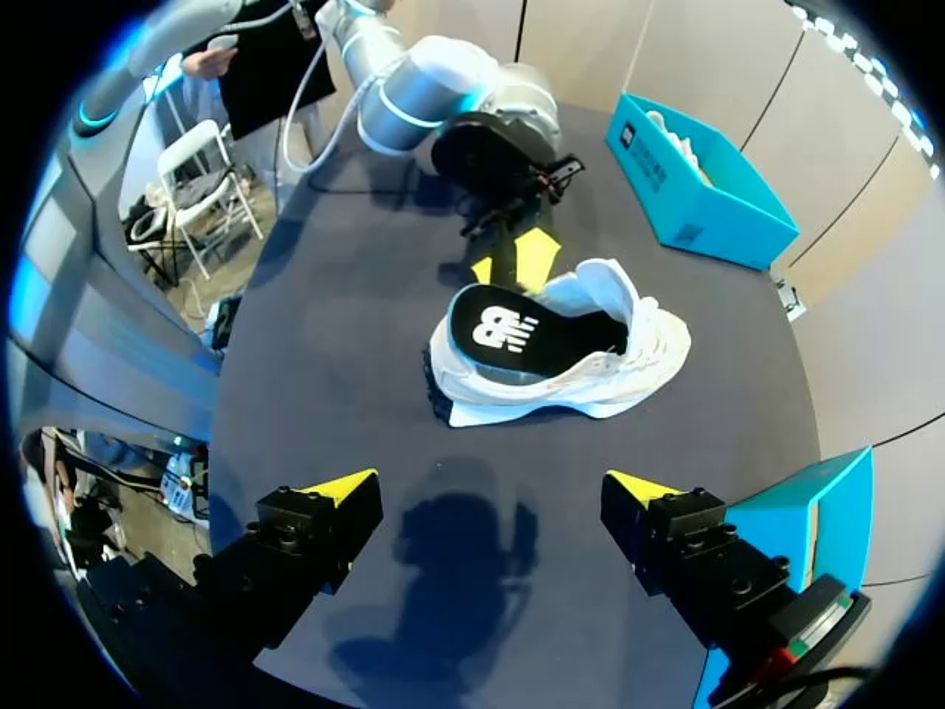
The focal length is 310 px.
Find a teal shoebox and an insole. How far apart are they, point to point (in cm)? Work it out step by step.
Teal shoebox: pixel (733, 220), depth ≈ 34.9 cm
Insole: pixel (499, 328), depth ≈ 19.9 cm
Offset in the image plane ≈ 43.3 cm
Depth offset = 34.9 − 19.9 = 15.0 cm
Straight-line distance = √(offset in the image plane² + depth offset²) = √(43.3² + 15.0²) = 45.8 cm
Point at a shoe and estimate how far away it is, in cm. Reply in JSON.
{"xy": [592, 325], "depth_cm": 24.8}
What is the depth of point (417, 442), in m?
0.29
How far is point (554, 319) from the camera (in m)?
0.23
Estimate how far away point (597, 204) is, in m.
0.45
